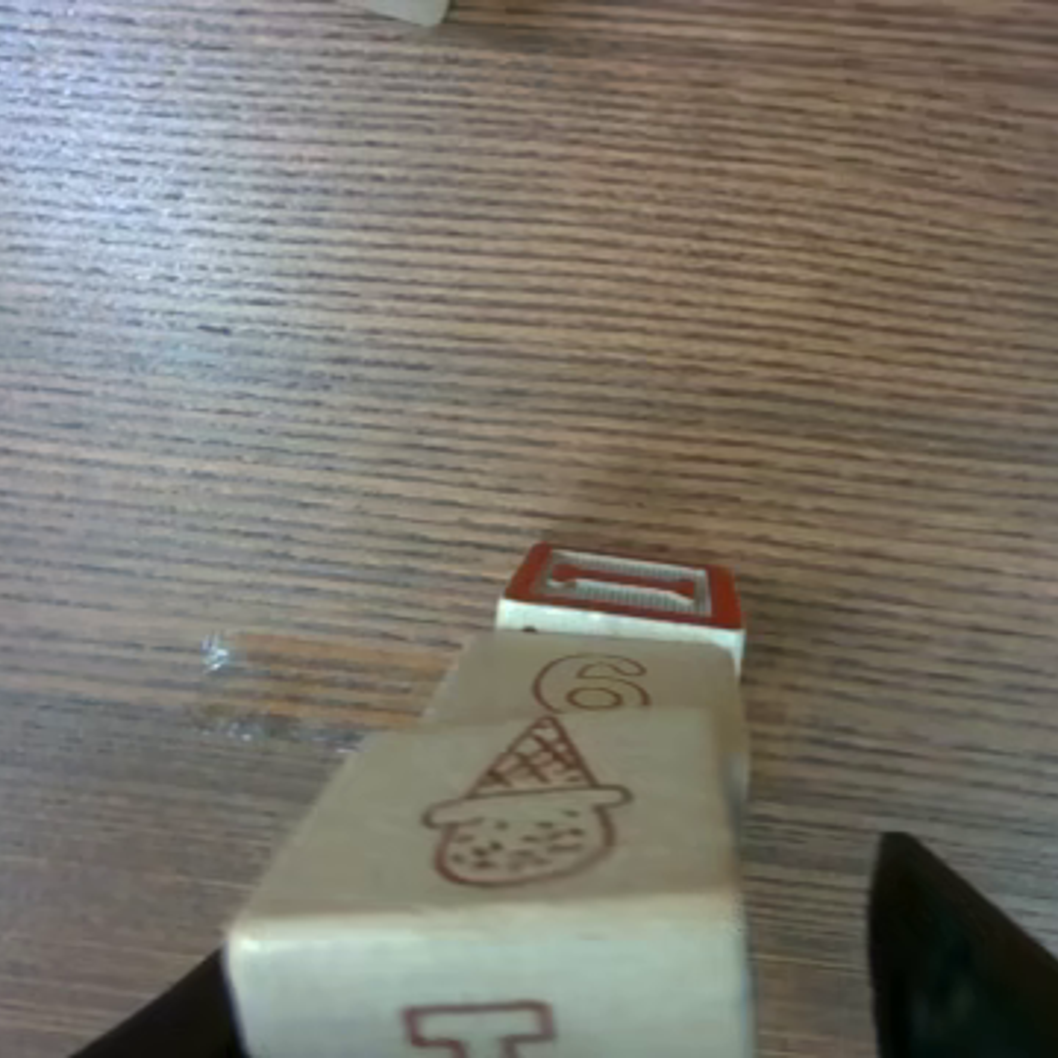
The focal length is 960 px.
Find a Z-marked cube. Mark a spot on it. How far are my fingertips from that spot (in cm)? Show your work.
Where the fingertips would meet: at (635, 876), depth ≈ 9.5 cm
Z-marked cube: at (492, 915), depth ≈ 5.9 cm
Ahead = object depth - fingertip depth = 5.9 - 9.5 = -3.6 cm
Right of the fingertips ≈ -0.9 cm
Down from the fingertips ≈ -1.1 cm
Straight-line distance = √(ahead² + right² + down²) = √((-3.6)² + (-0.9)² + (-1.1)²) = 3.9 cm
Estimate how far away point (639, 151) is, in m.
0.130
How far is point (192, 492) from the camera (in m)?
0.144
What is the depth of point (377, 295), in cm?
13.6
